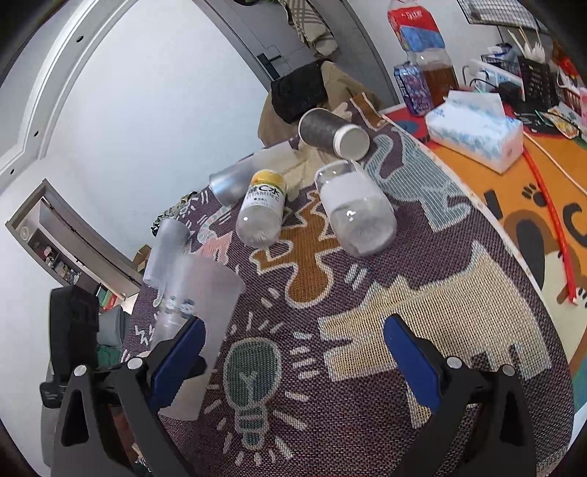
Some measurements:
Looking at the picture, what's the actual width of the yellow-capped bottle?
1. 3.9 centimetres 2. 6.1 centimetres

2.

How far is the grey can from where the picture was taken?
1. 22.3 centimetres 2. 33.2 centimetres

2.

